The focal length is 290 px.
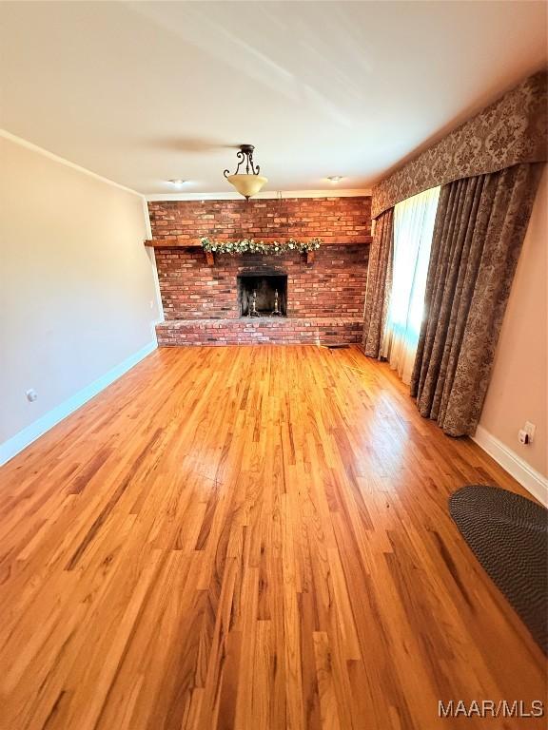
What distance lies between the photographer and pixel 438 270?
94.2 inches

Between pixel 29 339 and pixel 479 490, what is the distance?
3414 millimetres

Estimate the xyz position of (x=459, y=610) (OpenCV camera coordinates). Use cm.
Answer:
(75, 99, 115)

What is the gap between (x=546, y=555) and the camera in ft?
4.34

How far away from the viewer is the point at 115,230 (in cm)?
359

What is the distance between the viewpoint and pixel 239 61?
4.43 feet

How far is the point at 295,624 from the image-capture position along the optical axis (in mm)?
1106

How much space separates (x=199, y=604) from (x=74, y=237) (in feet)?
10.7

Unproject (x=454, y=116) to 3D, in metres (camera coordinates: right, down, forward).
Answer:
(1.22, -1.68, 1.93)

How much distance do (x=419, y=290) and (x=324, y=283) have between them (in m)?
1.98

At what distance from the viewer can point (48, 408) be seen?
2510 millimetres

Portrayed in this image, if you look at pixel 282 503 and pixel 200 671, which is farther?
pixel 282 503

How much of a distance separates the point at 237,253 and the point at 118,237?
1.73m

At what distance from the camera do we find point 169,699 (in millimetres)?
923

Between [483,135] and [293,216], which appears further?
[293,216]

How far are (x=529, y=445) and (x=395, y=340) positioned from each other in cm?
201

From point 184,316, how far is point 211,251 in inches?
47.9

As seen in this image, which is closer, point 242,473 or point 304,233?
point 242,473

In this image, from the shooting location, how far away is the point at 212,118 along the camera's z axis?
1893mm

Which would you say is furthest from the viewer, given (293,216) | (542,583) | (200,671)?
(293,216)

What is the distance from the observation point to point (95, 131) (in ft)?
6.86

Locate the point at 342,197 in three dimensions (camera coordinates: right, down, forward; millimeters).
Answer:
(1054, -2566, 4359)

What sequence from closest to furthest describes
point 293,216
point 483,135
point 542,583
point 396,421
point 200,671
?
1. point 200,671
2. point 542,583
3. point 483,135
4. point 396,421
5. point 293,216
